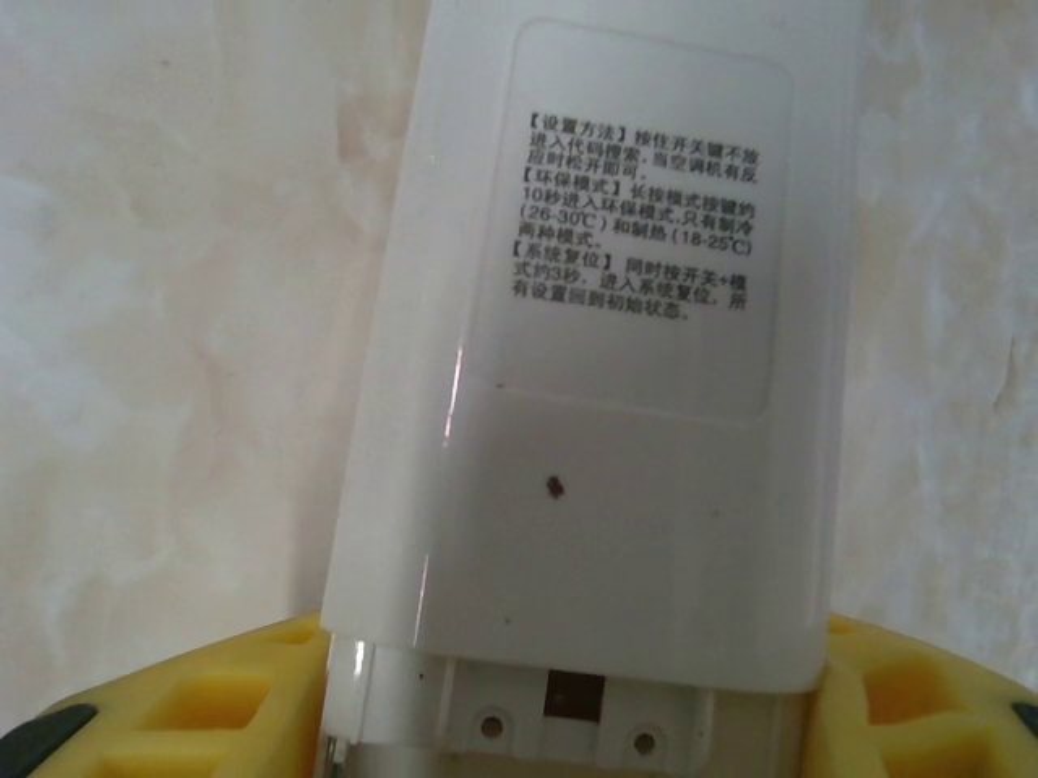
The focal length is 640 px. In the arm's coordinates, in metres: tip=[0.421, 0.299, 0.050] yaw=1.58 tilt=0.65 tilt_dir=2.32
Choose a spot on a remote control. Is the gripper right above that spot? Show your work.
Remote control: pixel (617, 324)
Where the gripper would land: (523, 636)
Offset right in the image ≈ -0.003 m
Offset up in the image ≈ 0.043 m
Image right, in the arm's axes = (cos(yaw), sin(yaw)) = (cos(1.58), sin(1.58)) = (-0.009, 1.000)
Image up, in the arm's axes = (-sin(yaw), cos(yaw)) = (-1.000, -0.009)
Move = offset right × image right + offset up × image up = -0.003 × (-0.009, 1.000) + 0.043 × (-1.000, -0.009) = (-0.043, -0.003) m
New position = tip + move = (0.421, 0.299) + (-0.043, -0.003) = (0.378, 0.296) m
Length of the move = √((-0.043)² + (-0.003)²) = 0.043 m
Lined up (within 0.02 m)? 0.043 ≥ 0.02, so no
